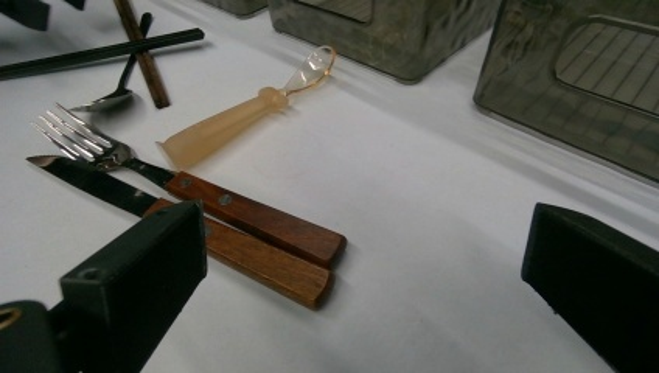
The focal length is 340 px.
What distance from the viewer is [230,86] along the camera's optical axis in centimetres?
24.0

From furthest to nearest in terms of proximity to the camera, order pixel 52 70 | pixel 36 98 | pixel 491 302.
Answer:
pixel 52 70, pixel 36 98, pixel 491 302

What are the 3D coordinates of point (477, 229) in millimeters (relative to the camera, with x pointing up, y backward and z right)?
(-19, -148, 65)

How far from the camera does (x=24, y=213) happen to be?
0.179m

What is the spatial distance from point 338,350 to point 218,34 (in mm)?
279

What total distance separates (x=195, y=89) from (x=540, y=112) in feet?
0.721

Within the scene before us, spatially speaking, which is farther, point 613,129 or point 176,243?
point 613,129

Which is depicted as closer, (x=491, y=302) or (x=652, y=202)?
(x=491, y=302)

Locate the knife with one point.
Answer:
(233, 252)

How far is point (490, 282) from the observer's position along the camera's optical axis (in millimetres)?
132

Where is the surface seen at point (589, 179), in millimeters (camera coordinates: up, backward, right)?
(3, -160, 125)

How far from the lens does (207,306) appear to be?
0.136 metres

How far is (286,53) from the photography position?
26.3 cm

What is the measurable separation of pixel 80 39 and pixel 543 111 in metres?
0.390

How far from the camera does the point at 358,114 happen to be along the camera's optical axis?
20.7cm

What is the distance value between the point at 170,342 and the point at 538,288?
12.6cm

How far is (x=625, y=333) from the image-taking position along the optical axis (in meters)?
0.067

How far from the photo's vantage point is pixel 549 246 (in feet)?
0.275
